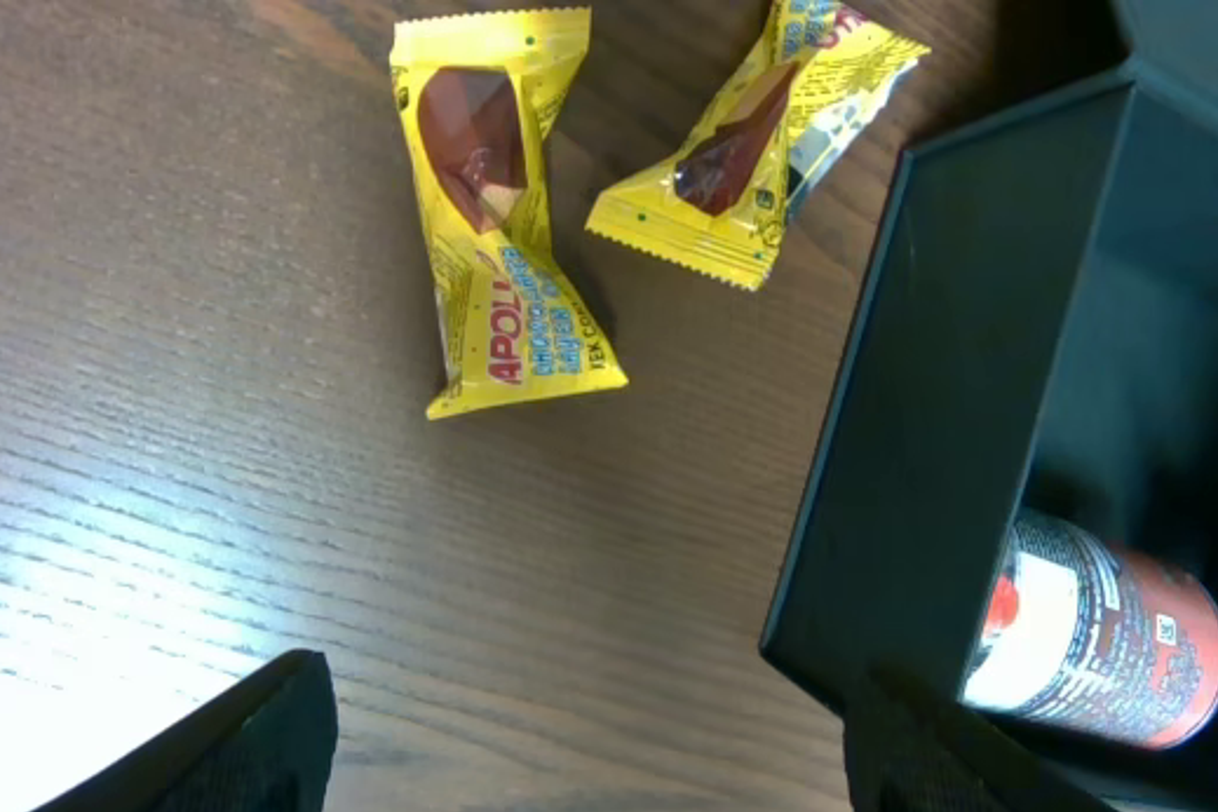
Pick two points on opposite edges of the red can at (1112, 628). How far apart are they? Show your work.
Physical size ≈ 5.6 cm
Edges: (1081, 731), (1135, 554)
Apparent size = √((1135 - 1081)² + (731 - 554)²) = 185 px
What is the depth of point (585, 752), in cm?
24.4
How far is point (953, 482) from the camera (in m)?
0.204
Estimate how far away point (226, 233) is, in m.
0.202
